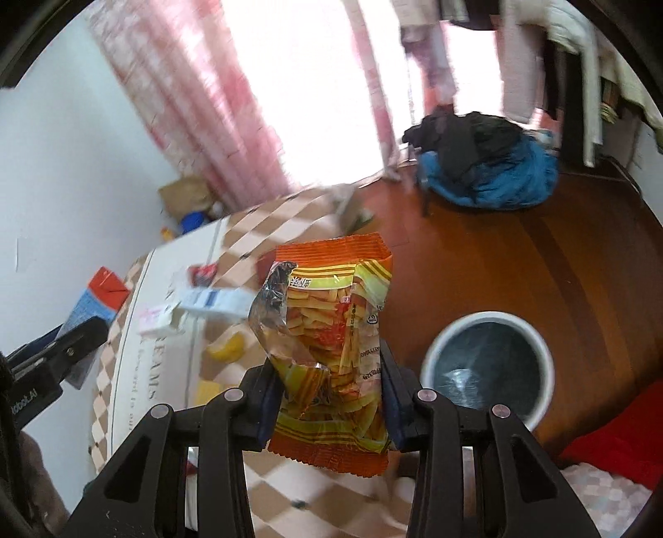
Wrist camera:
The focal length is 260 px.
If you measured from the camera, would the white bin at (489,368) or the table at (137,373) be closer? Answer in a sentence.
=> Checking the white bin at (489,368) against the table at (137,373), the one with less depth is the table.
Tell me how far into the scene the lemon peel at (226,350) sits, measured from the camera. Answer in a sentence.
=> The distance between the camera and the lemon peel at (226,350) comes out to 303 mm.
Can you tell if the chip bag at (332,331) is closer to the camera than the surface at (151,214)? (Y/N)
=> Y
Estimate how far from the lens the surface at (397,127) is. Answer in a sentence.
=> Along the camera's viewing axis, the surface at (397,127) is 895 mm out.
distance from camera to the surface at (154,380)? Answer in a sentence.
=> The z-distance from the camera to the surface at (154,380) is 321 mm.
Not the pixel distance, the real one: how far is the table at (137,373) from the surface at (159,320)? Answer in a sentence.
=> distance from the table at (137,373) to the surface at (159,320) is roughly 122 mm
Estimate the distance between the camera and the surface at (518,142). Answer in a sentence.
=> The camera depth at the surface at (518,142) is 617 mm.
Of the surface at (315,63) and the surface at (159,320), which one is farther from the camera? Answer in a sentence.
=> Of the surface at (159,320) and the surface at (315,63), the camera is farther from the surface at (315,63).
